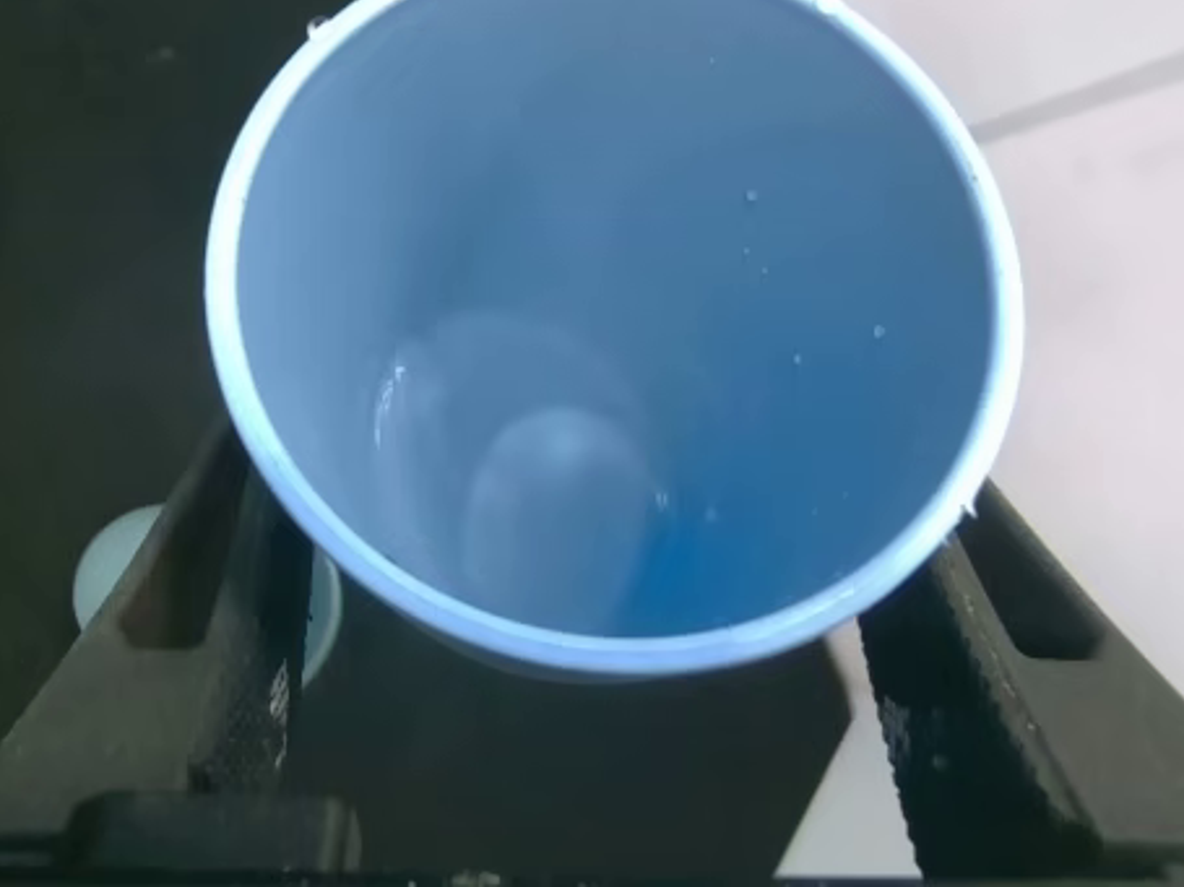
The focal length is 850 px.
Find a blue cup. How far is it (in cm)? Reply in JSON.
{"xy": [524, 185], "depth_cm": 11.9}
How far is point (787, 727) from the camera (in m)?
0.610
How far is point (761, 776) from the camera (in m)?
0.587
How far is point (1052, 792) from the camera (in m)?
0.066
